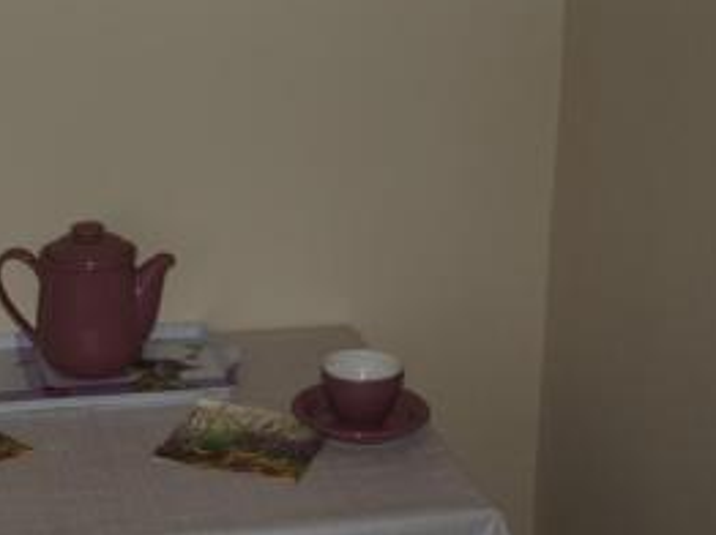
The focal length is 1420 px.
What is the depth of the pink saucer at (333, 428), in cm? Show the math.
Opposite edges: (291, 410), (431, 415)
True size ≈ 18.3 cm
Apparent size = √((431 − 291)² + (415 − 410)²) = 140 px
Distance from the camera = focal length × true size / apparent size = 1420 × 18.3 / 140 = 185.6 cm
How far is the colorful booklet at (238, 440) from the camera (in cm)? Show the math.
Opposite edges: (173, 428), (319, 452)
True size ≈ 18.9 cm
Apparent size = √((319 − 173)² + (452 − 428)²) = 148 px
Distance from the camera = focal length × true size / apparent size = 1420 × 18.9 / 148 = 181.3 cm
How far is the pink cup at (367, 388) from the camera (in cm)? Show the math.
Opposite edges: (319, 386), (404, 386)
True size ≈ 10.8 cm
Apparent size = 404 − 319 = 85 px
Distance from the camera = focal length × true size / apparent size = 1420 × 10.8 / 85 = 180.4 cm
